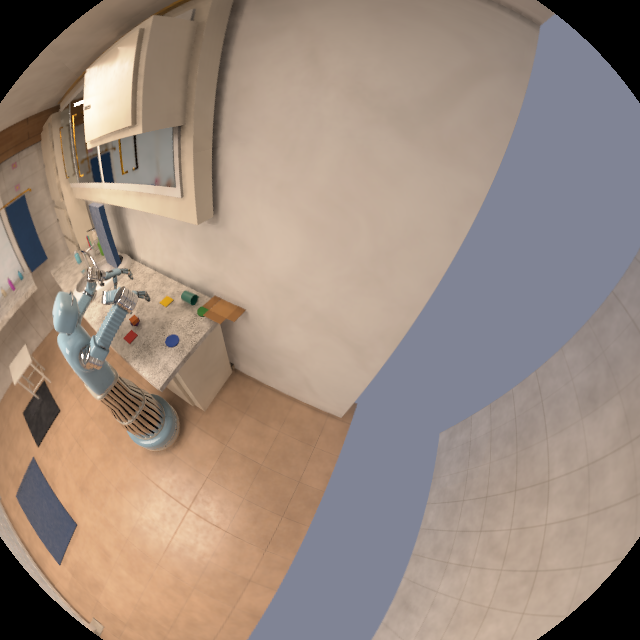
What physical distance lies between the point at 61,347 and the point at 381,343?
1.612 metres

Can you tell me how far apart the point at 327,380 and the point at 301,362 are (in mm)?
227

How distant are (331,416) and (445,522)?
138.3cm

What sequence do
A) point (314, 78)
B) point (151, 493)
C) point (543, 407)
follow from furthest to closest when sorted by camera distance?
1. point (151, 493)
2. point (543, 407)
3. point (314, 78)

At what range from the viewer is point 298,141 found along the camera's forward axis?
650mm

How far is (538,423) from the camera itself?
2.784 feet

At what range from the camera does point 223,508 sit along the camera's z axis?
1.254 m

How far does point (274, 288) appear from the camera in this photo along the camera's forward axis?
1.186 metres

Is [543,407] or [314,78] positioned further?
[543,407]

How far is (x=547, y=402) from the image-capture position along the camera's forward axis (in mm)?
847

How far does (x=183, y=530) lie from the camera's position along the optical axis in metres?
1.028

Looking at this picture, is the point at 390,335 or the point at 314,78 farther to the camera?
the point at 390,335

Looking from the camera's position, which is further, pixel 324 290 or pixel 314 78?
pixel 324 290

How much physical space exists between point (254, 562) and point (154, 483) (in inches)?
39.26

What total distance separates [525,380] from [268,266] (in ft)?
5.922

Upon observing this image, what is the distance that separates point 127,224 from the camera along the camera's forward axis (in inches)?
51.47

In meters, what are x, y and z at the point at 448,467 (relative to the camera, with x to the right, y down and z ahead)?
(1.114, 1.278, 1.520)

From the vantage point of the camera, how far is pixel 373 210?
743 millimetres

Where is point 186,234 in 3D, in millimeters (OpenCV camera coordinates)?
(-786, -503, 1153)

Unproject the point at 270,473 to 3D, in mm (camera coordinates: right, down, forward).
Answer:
(-391, 1212, 1535)

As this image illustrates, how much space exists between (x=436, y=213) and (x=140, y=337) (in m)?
1.604

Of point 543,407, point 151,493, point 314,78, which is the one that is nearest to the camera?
point 314,78

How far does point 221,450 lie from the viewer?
5.158 feet
